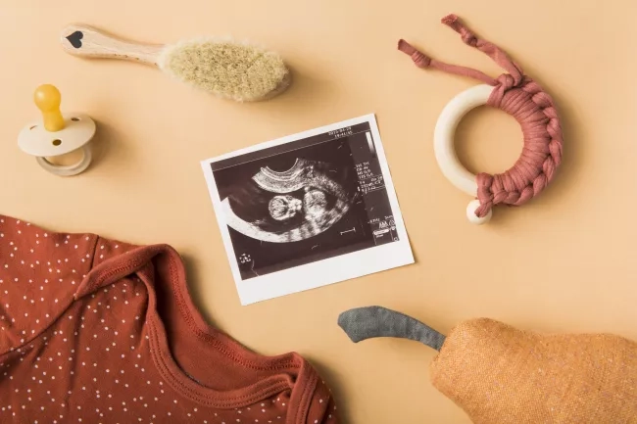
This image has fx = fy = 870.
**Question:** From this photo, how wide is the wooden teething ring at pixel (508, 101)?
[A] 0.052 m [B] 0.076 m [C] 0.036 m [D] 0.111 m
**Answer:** B

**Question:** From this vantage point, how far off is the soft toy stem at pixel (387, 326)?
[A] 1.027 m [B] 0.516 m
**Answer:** B

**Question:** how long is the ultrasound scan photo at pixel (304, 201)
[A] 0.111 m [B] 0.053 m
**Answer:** A

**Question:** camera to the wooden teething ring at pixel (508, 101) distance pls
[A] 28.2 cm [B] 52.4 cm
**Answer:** B

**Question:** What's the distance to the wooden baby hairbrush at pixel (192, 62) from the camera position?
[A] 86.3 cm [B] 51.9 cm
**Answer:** B

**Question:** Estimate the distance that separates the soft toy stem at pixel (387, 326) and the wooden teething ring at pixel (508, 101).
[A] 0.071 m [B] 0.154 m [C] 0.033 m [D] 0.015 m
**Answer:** B

